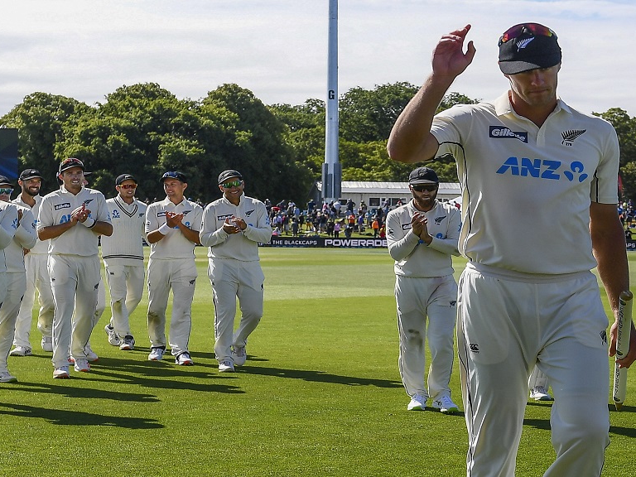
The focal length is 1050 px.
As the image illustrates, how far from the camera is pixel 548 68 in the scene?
478cm

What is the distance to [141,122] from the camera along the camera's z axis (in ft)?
259

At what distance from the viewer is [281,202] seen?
7499 centimetres

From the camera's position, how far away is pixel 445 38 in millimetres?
4465

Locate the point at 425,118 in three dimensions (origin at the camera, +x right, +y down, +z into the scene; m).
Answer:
(0.45, -0.51, 4.45)

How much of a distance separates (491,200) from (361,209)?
6533 centimetres

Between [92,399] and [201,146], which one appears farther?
[201,146]

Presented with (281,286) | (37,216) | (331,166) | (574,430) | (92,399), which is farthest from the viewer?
(331,166)

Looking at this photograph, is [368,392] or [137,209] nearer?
[368,392]

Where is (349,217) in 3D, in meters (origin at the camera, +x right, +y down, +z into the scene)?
(1.92, -1.27, 63.13)

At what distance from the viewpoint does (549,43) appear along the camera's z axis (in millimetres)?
4754

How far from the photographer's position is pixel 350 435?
27.2 ft

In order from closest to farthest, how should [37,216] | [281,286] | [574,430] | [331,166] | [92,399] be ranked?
[574,430] < [92,399] < [37,216] < [281,286] < [331,166]

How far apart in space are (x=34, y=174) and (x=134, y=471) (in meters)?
7.39

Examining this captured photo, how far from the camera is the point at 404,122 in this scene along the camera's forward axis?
4499 millimetres

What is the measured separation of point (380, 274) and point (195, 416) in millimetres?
24205

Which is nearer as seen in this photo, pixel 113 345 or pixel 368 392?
pixel 368 392

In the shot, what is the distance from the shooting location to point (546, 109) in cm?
490

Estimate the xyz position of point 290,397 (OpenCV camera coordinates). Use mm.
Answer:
(-271, 1553, 10302)

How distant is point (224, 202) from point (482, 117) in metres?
8.04

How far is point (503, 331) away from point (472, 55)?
126 centimetres

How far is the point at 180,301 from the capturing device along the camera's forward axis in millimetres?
13592

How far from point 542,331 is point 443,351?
4.71 metres
